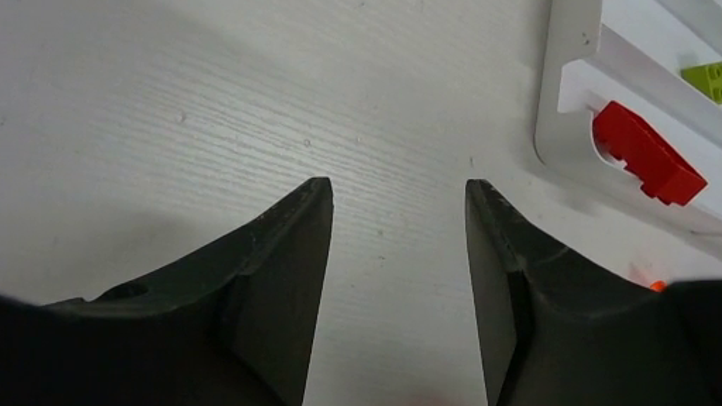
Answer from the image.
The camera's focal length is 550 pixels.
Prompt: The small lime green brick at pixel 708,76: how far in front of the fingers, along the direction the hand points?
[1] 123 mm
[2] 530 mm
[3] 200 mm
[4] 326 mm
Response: [3] 200 mm

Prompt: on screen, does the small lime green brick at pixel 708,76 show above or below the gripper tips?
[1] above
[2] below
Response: [1] above

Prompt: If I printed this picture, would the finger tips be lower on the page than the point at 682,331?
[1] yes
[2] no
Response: [2] no

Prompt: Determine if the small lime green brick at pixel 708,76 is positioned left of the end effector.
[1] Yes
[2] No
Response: [2] No

